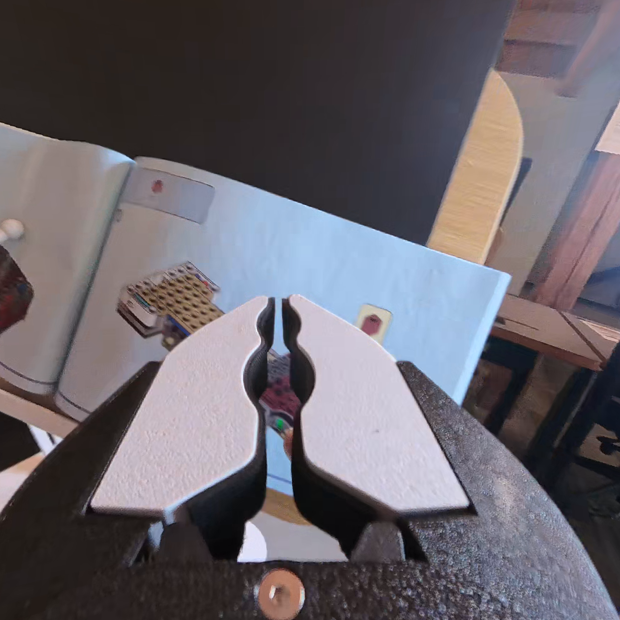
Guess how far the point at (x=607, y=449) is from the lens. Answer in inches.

66.2 in

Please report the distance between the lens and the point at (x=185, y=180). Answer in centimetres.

17.0 cm

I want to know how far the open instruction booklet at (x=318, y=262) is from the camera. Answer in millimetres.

173 mm

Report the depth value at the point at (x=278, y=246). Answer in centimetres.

17.1 cm

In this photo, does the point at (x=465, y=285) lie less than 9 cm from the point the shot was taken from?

no

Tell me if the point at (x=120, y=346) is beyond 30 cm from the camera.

no

